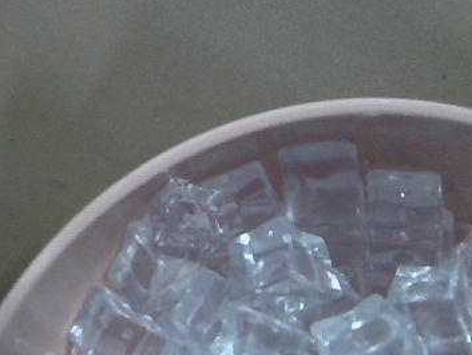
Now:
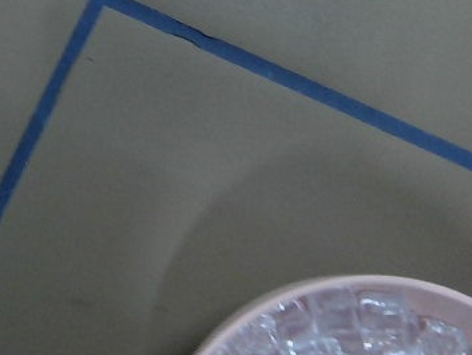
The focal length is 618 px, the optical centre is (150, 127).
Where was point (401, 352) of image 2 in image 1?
[427, 269]
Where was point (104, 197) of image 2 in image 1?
out of view
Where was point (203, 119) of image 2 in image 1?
out of view
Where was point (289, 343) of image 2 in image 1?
[244, 239]
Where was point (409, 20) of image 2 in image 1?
out of view
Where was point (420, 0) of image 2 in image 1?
out of view
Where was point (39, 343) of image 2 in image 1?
out of view
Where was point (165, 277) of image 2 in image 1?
[64, 138]
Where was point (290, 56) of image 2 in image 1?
out of view
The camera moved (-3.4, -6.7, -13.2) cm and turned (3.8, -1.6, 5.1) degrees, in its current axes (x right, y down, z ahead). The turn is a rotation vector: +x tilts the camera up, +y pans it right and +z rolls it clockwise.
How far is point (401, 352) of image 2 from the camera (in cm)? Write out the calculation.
Match in image 1: (427, 269)
Lens distortion: small
Without the rotation = (427, 269) rotated by (-3.8, 1.6, -5.1) degrees = (467, 288)
Parallax in x = 467 - 401 = 66 px
Pixels from centre = 467 - 150 = 317 px
Depth = (focal length * move right - pixels from centre * move ahead) / parallax = (618 * (-3.4) - 317 * (-13.2)) / 66 = (-2101.2 - (-4184.4)) / 66 = 2083.2 / 66 = 31.6 cm
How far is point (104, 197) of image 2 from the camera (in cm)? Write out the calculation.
Match in image 1: out of view, so can't triangulate
Depth ~ 36.9 cm
